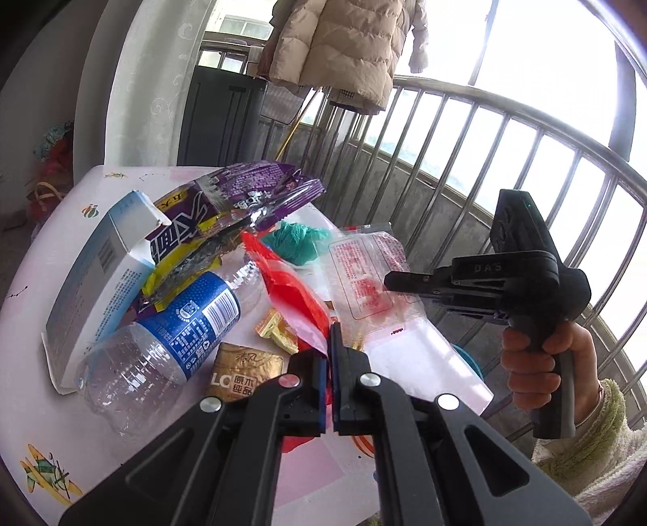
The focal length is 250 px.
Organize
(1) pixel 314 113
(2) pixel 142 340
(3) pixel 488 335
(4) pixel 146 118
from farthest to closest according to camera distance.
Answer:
(1) pixel 314 113 → (3) pixel 488 335 → (4) pixel 146 118 → (2) pixel 142 340

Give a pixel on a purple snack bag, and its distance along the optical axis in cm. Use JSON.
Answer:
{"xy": [251, 190], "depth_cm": 17.8}

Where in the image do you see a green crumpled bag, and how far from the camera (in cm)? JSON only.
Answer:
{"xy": [299, 241], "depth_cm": 31.3}

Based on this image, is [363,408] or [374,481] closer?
[363,408]

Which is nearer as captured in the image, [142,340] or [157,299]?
[142,340]

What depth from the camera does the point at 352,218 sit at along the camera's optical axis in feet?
4.43

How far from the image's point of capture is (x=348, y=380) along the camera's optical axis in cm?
8.3

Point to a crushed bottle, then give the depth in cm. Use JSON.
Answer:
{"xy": [170, 336], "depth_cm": 13.5}

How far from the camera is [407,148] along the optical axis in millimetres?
987

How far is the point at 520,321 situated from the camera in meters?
0.15

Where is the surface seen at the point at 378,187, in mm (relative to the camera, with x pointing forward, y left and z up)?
(1176, -277, 431)

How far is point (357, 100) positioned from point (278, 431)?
1117mm

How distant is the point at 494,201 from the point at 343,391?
898mm

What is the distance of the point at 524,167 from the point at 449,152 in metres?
0.33

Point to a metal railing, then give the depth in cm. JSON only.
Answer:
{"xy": [465, 162], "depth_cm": 75.0}

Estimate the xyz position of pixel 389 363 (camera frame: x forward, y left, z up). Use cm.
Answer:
(24.5, -7.0, -9.6)

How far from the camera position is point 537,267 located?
12.1 cm

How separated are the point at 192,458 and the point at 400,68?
1454 mm

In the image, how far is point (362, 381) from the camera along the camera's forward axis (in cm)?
7.7

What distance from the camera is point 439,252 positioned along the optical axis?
87.1 cm

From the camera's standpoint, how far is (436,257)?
88.3cm

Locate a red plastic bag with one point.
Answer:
(289, 283)
